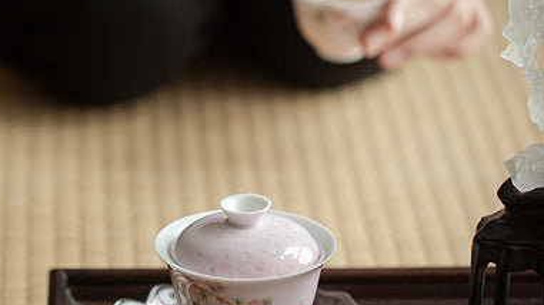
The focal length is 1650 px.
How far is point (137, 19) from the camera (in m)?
1.220
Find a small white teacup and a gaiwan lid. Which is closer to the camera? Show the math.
Small white teacup: at (339, 2), depth ~ 110.9 cm
Gaiwan lid: at (246, 241), depth ~ 83.1 cm
Depths: 83.1 < 110.9
Answer: gaiwan lid
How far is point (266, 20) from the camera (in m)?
1.286
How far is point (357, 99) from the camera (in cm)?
127.0
